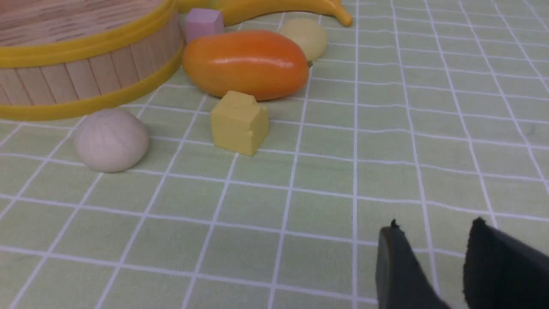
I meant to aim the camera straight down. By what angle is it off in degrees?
47°
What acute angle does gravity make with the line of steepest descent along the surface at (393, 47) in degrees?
90°
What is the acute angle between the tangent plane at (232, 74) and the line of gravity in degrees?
19°
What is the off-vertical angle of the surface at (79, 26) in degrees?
85°
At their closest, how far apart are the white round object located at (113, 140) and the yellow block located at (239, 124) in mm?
48 mm
